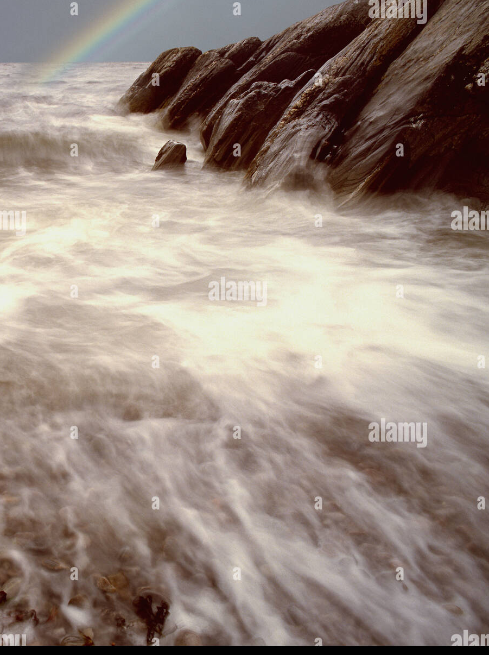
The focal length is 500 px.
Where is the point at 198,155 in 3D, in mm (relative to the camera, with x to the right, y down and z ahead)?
(-1136, -4227, 12164)

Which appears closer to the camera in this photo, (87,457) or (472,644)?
(472,644)

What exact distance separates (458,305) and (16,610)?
4.14 m

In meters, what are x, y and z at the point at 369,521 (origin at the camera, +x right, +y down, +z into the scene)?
(0.55, 0.86, 2.23)

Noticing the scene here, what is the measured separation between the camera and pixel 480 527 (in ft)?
7.26

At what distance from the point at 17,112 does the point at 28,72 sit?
19.9m

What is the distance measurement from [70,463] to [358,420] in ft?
5.25

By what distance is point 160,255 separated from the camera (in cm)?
606

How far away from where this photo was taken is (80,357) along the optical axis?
344 centimetres

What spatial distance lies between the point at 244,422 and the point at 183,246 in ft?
13.3

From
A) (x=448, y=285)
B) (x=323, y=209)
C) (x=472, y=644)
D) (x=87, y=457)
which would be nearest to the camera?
(x=472, y=644)

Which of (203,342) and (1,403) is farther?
(203,342)

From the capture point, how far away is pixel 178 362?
3468 millimetres

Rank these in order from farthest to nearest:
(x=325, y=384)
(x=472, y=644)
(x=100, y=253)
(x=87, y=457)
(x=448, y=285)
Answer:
1. (x=100, y=253)
2. (x=448, y=285)
3. (x=325, y=384)
4. (x=87, y=457)
5. (x=472, y=644)

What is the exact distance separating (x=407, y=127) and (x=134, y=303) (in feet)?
16.1

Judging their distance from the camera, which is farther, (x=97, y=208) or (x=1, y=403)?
(x=97, y=208)

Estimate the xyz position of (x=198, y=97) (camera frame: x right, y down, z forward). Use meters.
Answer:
(-1.28, -6.44, 13.83)

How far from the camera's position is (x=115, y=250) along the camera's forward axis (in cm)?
622

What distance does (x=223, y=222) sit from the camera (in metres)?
7.52

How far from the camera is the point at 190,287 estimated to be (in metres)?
5.15

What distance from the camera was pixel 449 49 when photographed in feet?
23.5

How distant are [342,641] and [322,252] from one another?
188 inches

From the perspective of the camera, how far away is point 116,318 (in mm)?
4215
